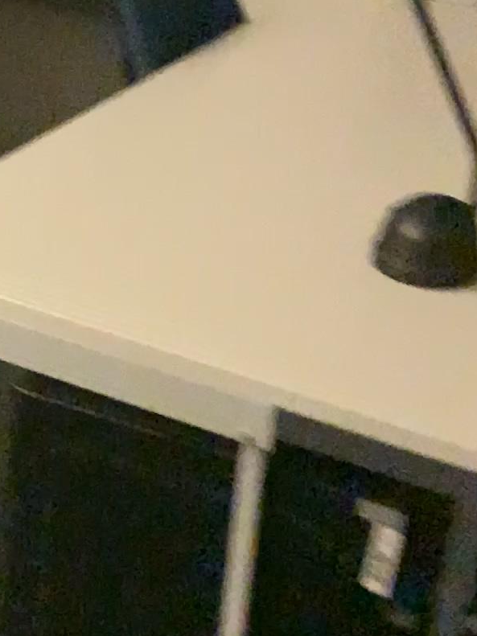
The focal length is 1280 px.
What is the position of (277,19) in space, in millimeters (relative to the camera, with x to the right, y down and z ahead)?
(80, -606, 2598)

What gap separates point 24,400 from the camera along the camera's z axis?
1507 millimetres

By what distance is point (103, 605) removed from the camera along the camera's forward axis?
1588 millimetres

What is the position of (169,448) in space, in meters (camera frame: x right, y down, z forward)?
(-0.08, 0.15, 1.46)

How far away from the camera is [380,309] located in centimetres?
148

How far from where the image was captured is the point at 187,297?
146 centimetres

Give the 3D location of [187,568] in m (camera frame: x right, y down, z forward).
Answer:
(-0.06, 0.29, 1.53)

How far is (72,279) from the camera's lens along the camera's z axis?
1471 mm

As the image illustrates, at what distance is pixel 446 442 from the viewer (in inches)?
49.8

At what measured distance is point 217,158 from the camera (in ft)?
6.01

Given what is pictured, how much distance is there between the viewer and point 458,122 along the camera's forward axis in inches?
63.5

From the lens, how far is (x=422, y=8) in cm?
274
